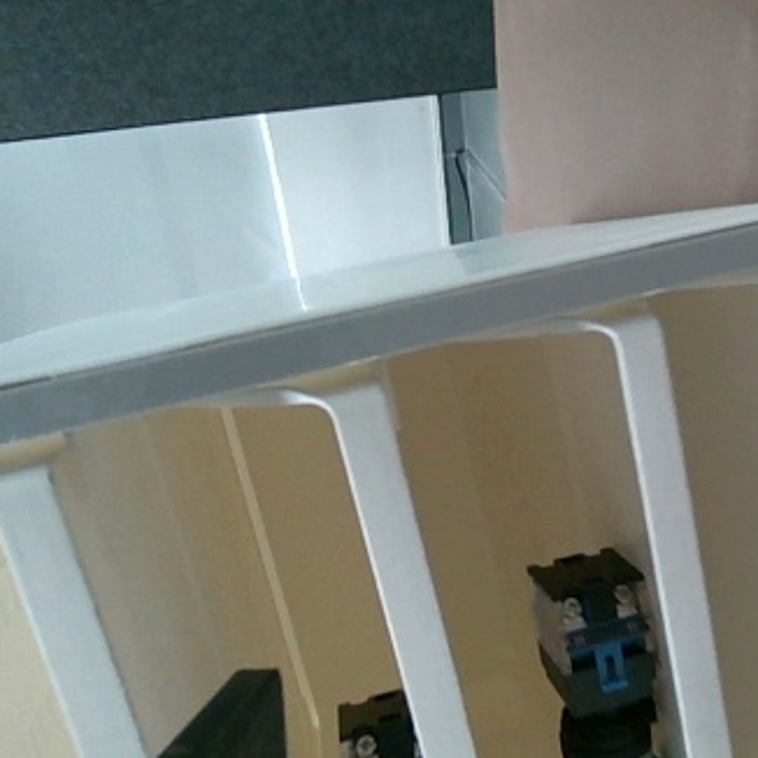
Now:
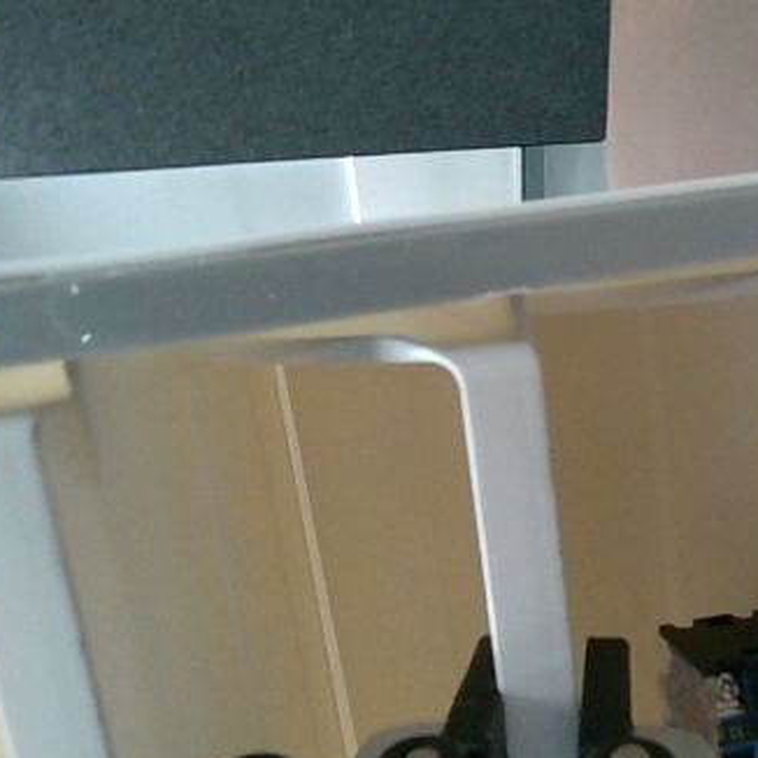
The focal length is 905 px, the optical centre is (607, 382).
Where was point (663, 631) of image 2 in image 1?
[530, 570]
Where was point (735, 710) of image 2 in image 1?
[579, 624]
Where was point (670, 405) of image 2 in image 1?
[532, 391]
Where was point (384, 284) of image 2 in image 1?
[278, 362]
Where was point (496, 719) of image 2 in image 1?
on the gripper
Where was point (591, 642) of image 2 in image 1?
on the gripper
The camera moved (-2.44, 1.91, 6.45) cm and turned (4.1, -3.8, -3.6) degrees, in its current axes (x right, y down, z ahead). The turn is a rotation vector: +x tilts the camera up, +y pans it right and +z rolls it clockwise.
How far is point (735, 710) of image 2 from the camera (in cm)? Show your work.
Same point in image 1: (579, 624)
Lens distortion: small
Corrected for the turn = (579, 624) rotated by (-4.1, 3.8, 3.6) degrees = (622, 694)
Shift in x = 622 - 735 = -113 px
Pixels from centre = 622 - 607 = 15 px
Depth = (focal length * move right - pixels from centre * move ahead) / shift = (905 * (-2.44) - 15 * 6.45) / (-113) = (-2208.2 - 96.75) / (-113) = -2304.95 / (-113) = 20.4 cm
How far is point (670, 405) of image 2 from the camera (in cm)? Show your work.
Same point in image 1: (532, 391)
Lens distortion: small
Corrected for the turn = (532, 391) rotated by (-4.1, 3.8, 3.6) degrees = (590, 453)
Shift in x = 590 - 670 = -80 px
Pixels from centre = 590 - 607 = -17 px
Depth = (focal length * move right - pixels from centre * move ahead) / shift = (905 * (-2.44) - (-17) * 6.45) / (-80) = (-2208.2 - (-109.65)) / (-80) = -2098.55 / (-80) = 26.2 cm
